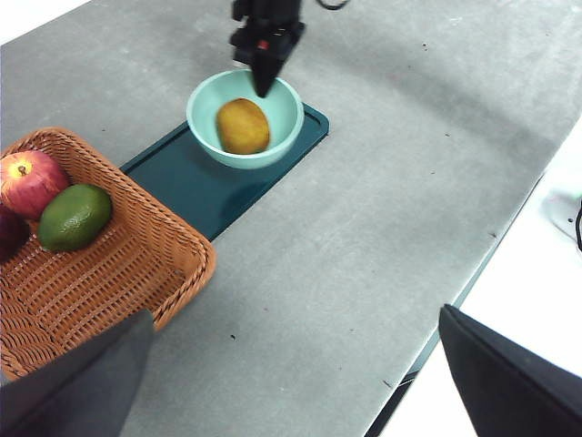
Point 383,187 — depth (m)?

0.528

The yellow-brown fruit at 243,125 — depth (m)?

0.498

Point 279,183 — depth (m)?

0.529

